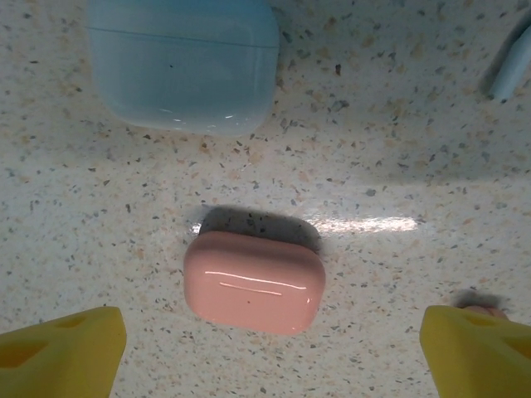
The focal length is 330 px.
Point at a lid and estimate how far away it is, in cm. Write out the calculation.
Location: (242, 22)
Edges: (89, 23), (275, 23)
Apparent size = 275 - 89 = 186 px
Actual size ≈ 5.4 cm
Depth = focal length · actual size / apparent size = 330 · 5.4 / 186 = 9.6 cm
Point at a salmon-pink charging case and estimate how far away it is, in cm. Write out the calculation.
Location: (255, 283)
Edges: (184, 270), (321, 296)
Apparent size = √((321 - 184)² + (296 - 270)²) = 139 px
Actual size ≈ 5.7 cm
Depth = focal length · actual size / apparent size = 330 · 5.7 / 139 = 13.5 cm
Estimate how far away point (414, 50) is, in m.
0.105
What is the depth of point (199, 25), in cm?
8.9
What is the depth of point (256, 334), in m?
0.170
